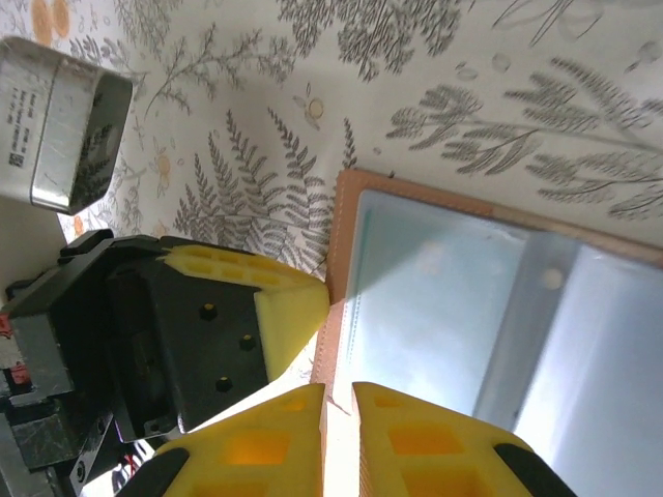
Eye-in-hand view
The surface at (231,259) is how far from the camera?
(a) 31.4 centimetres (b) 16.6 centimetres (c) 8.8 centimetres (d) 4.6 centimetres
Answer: b
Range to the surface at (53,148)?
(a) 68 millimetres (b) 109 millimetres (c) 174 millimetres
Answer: b
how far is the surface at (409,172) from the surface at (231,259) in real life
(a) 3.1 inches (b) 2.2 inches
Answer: a
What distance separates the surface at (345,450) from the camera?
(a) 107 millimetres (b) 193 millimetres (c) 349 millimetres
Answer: b
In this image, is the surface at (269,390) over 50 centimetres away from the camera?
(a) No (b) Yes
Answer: a
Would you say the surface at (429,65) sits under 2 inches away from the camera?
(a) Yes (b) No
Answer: b
